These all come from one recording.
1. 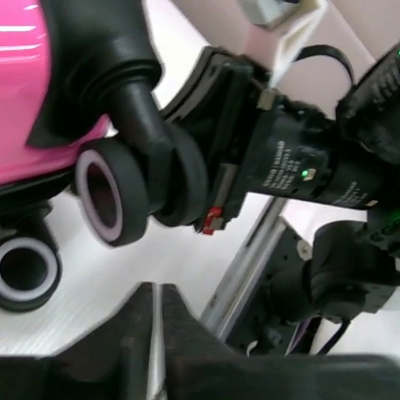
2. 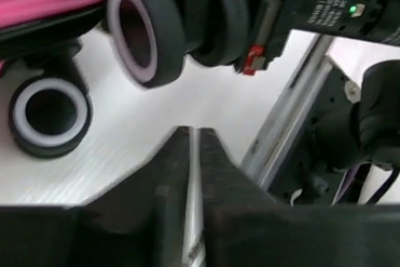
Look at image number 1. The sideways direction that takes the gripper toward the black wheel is left.
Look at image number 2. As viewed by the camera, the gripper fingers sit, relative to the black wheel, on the right.
